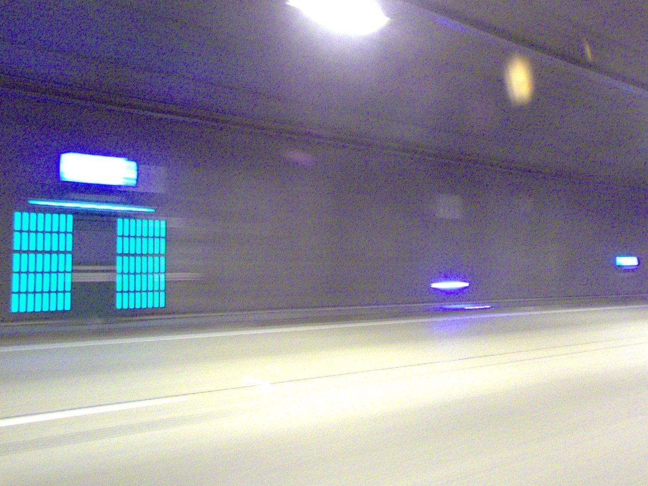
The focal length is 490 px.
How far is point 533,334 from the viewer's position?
9409 mm

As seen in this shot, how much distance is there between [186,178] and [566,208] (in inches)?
560

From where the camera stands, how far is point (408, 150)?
14.1 metres

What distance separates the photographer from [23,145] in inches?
341

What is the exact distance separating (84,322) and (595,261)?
18.1 meters

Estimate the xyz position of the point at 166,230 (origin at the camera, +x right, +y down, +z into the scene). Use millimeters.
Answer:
(-3333, -242, 10104)

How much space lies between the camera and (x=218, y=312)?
1051cm

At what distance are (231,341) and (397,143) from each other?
8134mm

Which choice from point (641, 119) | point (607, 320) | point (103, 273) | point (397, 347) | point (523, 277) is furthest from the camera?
point (523, 277)

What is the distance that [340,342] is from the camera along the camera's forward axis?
8.11 metres

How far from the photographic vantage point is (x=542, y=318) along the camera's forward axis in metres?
11.8

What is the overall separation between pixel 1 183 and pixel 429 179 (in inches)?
425

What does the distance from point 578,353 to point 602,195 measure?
46.2 ft

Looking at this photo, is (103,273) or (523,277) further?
(523,277)

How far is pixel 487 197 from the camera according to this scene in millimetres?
16059

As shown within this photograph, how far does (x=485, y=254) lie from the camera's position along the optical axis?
15882 millimetres

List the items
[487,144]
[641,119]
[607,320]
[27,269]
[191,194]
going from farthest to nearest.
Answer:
1. [487,144]
2. [641,119]
3. [607,320]
4. [191,194]
5. [27,269]

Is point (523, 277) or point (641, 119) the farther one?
point (523, 277)

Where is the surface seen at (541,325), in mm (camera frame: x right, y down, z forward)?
(4652, 1718, 10837)

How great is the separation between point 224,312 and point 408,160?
273 inches

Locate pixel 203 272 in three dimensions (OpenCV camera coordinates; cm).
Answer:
(-265, 62, 1052)

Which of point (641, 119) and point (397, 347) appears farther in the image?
point (641, 119)

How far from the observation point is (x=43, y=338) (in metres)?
7.53
